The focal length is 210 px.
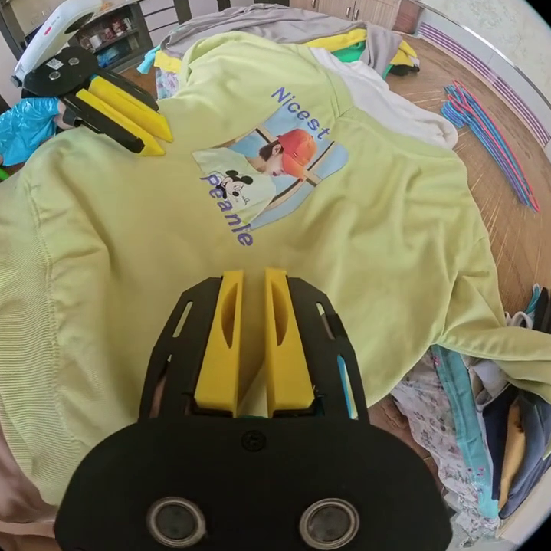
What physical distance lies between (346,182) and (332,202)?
0.038 meters

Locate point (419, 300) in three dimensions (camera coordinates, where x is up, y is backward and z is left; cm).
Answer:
(-2.5, -19.5, -15.0)

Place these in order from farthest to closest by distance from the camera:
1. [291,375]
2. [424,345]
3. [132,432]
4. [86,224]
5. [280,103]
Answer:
1. [280,103]
2. [424,345]
3. [86,224]
4. [291,375]
5. [132,432]

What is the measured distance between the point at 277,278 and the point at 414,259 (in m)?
0.191

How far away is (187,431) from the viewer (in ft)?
0.143

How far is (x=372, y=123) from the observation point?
254 millimetres

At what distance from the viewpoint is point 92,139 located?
172 mm

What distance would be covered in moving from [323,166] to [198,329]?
0.843ft

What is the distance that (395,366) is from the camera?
0.544 feet

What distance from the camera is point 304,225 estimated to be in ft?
0.760

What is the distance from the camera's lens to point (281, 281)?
0.107 metres

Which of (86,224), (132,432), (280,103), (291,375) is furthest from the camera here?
(280,103)

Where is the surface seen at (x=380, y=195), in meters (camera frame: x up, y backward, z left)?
(0.099, -0.242, -0.133)

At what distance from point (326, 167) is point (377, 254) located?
129 mm

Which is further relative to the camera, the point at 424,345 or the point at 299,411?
the point at 424,345

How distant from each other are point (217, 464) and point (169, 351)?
0.142 feet

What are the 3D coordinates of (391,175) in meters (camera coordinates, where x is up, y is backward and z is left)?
(0.133, -0.251, -0.161)

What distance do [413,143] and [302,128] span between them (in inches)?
7.12

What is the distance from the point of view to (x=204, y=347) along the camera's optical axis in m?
0.072

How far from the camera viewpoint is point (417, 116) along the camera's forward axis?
0.265m

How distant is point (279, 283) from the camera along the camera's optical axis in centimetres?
10.6

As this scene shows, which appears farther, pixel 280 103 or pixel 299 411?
pixel 280 103

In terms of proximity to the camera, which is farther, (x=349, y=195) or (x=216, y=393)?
(x=349, y=195)
